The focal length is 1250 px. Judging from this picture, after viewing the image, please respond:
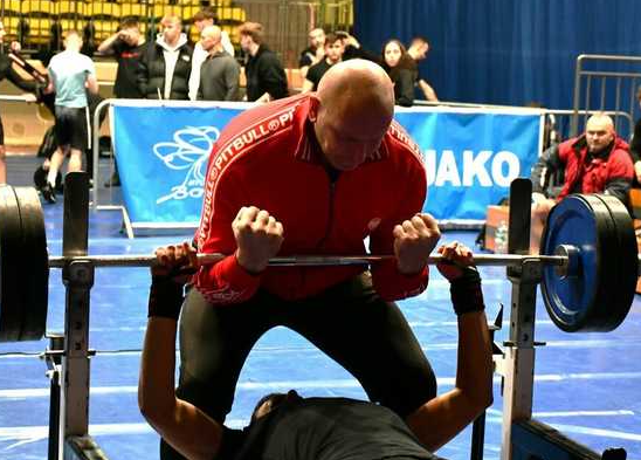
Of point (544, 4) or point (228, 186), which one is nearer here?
point (228, 186)

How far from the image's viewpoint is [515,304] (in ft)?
11.8

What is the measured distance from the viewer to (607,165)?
803cm

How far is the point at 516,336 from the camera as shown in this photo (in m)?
3.56

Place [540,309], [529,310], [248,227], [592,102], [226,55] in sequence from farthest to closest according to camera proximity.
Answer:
[592,102] > [226,55] > [540,309] > [529,310] > [248,227]

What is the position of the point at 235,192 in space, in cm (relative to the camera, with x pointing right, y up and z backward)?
(-21, 9, -311)

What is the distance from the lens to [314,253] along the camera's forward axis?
10.8ft

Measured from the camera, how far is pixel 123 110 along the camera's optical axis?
366 inches

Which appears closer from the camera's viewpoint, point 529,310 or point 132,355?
point 529,310

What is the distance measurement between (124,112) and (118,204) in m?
1.85

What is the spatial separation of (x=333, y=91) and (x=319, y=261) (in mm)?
456

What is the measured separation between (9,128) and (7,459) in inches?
505

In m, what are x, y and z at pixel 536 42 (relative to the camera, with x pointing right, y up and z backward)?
(2.49, 2.16, -14.48)

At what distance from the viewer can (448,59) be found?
655 inches

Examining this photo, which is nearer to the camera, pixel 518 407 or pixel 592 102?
pixel 518 407

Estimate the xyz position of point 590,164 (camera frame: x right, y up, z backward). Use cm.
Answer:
(175, 42, -813)

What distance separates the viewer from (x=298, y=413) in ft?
9.21

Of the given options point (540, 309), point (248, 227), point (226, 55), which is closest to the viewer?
point (248, 227)

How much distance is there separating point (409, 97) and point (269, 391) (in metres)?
5.77

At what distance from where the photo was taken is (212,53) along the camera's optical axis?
1078 cm

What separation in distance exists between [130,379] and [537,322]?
252 centimetres

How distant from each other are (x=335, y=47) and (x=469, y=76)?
5256 millimetres

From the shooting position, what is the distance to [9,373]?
5486mm
